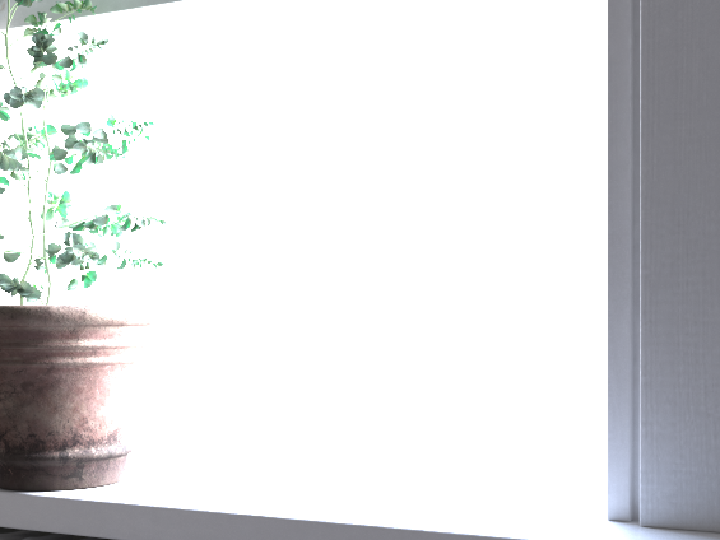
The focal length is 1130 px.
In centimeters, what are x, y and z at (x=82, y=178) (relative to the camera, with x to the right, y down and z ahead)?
(-67, -22, 281)

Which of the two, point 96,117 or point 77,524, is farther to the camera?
point 96,117

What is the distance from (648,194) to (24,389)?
1.16 meters

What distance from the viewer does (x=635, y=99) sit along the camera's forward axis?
5.70 feet

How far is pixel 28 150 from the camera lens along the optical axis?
86.9 inches

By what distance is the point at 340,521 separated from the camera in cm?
175

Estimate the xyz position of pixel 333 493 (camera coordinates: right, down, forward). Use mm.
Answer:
(-49, 405, 2029)

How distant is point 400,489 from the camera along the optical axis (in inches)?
81.1

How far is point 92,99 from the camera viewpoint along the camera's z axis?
2856mm

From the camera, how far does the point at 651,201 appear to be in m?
1.67

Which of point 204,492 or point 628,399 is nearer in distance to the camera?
point 628,399

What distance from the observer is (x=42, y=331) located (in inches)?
81.5

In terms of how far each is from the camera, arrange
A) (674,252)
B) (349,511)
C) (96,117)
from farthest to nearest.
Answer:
(96,117) → (349,511) → (674,252)

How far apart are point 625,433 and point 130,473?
3.60 feet

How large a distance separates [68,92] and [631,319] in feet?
4.21

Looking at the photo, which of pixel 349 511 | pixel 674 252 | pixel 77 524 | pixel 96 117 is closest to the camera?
pixel 674 252

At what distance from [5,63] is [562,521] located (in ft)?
5.14

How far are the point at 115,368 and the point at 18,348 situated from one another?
0.58 feet

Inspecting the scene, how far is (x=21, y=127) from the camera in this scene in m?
2.23

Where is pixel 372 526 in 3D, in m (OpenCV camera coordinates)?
(0.02, 0.39, 1.72)

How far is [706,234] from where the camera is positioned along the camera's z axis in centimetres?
163

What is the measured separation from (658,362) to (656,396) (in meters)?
0.05

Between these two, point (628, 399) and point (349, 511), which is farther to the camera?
point (349, 511)
